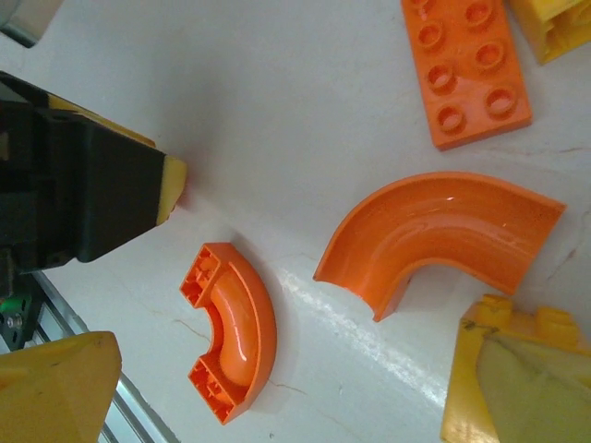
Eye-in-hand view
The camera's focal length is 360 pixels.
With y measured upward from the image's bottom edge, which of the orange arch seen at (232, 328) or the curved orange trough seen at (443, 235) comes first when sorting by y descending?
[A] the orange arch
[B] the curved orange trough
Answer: [B]
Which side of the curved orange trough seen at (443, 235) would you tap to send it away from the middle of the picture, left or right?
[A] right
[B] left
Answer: [B]
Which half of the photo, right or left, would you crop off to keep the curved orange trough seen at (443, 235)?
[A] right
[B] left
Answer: [B]
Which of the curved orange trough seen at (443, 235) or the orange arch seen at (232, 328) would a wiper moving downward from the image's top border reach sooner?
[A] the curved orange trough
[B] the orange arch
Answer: [A]
